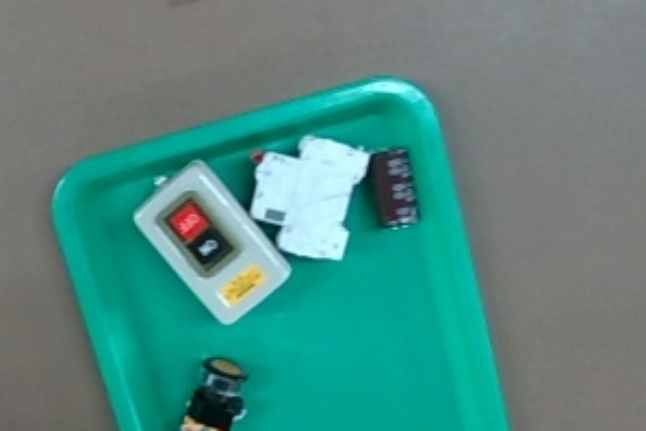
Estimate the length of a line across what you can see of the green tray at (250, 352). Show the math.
Real size ≈ 27.0 cm
Opposite edges: (106, 391), (478, 291)
Size in the image = sqrt((478 - 106)^2 + (391 - 291)^2) = 385 px
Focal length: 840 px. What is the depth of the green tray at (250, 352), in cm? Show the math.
Distance = focal length * real size / size in the image = 840 * 27.0 / 385 = 58.9 cm
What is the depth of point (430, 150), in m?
0.563
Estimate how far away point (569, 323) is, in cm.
60.4
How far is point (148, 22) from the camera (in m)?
0.569
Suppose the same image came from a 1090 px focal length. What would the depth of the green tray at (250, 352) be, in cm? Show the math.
Distance = focal length * real size / size in the image = 1090 * 27.0 / 385 = 76.4 cm
